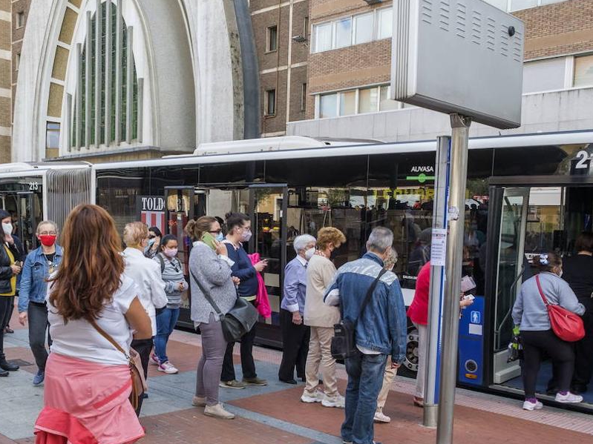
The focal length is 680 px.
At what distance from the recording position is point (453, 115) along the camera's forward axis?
5.45 m

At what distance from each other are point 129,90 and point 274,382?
28212 mm

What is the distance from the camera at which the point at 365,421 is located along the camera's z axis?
5.31m

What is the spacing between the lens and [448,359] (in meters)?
5.33

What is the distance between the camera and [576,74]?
62.7 feet

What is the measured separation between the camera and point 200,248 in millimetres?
6089

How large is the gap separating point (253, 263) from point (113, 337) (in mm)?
4560

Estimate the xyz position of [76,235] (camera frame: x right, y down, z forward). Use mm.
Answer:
(-1055, 64, 3226)

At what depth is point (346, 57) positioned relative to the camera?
25.0 m

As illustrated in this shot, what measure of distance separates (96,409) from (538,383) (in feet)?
19.7

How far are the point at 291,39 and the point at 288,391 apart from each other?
23.5 m

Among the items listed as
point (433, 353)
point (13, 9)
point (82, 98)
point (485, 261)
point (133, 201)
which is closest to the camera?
point (433, 353)

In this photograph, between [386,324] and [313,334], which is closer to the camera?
[386,324]

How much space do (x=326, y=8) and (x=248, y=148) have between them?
53.7 ft

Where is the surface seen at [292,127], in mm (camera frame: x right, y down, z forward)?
(-153, -3709, 26803)

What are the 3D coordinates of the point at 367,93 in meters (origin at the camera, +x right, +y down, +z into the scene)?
(2.51, -4.56, 24.38)

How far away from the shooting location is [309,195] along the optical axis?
932cm

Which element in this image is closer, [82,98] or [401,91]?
[401,91]

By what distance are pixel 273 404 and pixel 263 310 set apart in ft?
4.25

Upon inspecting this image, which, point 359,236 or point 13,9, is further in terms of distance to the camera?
point 13,9

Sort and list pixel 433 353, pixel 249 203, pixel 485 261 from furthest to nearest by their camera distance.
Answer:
pixel 249 203 > pixel 485 261 > pixel 433 353

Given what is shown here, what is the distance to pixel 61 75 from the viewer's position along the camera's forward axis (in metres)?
41.8

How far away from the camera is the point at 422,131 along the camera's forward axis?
21833 millimetres
